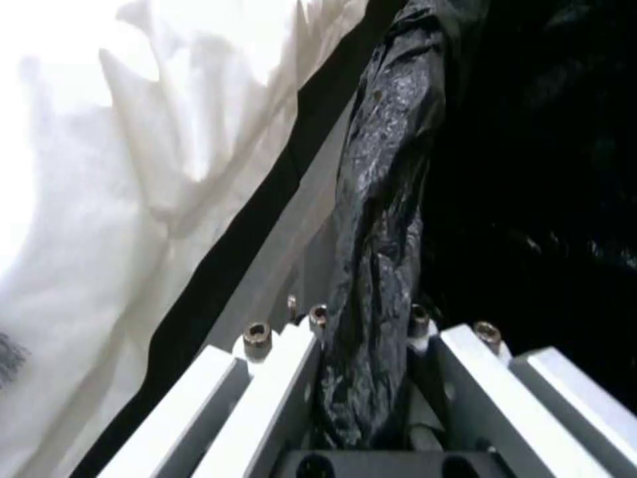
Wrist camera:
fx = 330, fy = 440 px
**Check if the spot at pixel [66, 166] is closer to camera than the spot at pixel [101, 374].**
Yes.

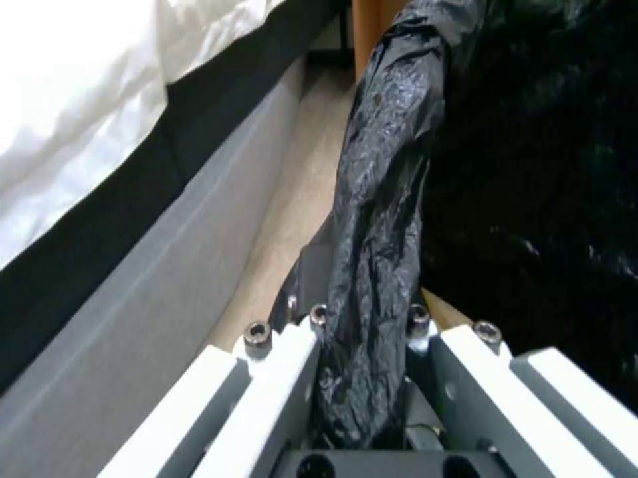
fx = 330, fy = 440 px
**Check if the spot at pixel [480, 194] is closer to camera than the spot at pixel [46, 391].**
Yes.

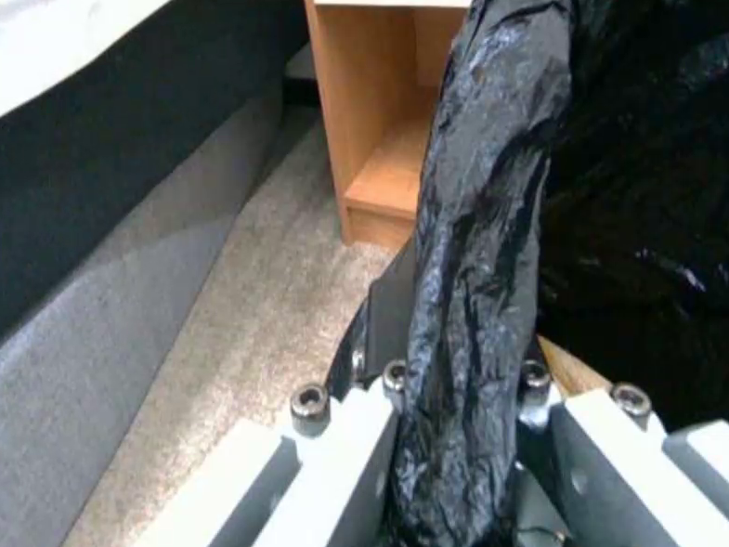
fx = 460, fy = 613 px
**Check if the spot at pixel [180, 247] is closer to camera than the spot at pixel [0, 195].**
No.

